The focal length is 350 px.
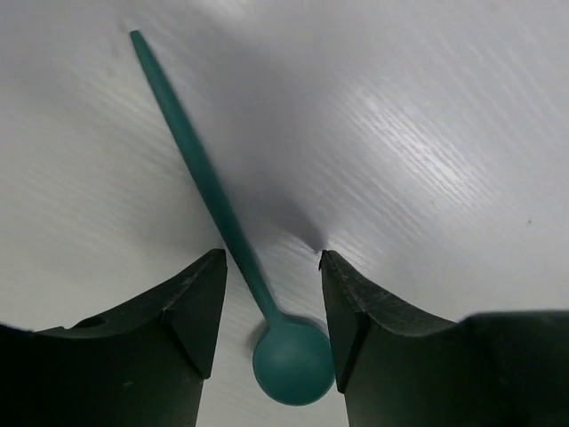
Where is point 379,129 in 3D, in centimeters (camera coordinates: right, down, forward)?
(3.5, -3.4, 13.3)

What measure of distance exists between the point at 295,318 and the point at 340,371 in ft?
0.244

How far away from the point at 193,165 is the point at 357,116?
6.5cm

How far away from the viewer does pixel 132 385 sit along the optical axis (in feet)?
0.200

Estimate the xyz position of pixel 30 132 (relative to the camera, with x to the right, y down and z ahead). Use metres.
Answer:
(-0.093, -0.031, 0.124)

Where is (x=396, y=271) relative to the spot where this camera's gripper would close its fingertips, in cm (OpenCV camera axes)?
(5.7, 0.9, 1.5)

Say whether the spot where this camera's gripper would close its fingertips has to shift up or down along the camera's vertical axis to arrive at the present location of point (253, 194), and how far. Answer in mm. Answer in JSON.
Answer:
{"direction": "up", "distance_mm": 26}

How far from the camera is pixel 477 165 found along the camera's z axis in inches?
5.61

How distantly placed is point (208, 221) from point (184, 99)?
0.049 meters

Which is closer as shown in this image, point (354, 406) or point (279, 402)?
point (354, 406)

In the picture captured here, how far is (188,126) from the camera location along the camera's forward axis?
126 millimetres

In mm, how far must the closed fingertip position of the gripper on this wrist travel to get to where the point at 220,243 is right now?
23

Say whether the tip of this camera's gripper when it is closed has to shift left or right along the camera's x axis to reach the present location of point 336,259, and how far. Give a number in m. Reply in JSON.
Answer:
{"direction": "right", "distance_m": 0.024}

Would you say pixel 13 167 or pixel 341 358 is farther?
pixel 13 167

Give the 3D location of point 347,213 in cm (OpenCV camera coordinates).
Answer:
(2.6, -0.2, 14.8)

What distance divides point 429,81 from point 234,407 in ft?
0.639

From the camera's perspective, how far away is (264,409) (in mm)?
203

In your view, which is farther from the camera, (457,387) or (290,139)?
(290,139)

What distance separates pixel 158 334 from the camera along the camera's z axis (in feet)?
0.236

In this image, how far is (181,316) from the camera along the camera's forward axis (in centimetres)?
8.7

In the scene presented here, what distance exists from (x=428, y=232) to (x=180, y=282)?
0.109 meters

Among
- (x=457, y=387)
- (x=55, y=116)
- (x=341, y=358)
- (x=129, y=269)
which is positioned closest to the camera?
(x=457, y=387)

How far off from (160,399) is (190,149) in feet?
0.281

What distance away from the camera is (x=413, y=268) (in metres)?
0.164

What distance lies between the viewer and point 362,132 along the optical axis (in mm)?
133

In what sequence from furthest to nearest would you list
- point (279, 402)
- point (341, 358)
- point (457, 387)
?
point (279, 402), point (341, 358), point (457, 387)

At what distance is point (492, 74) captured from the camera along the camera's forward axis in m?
0.127
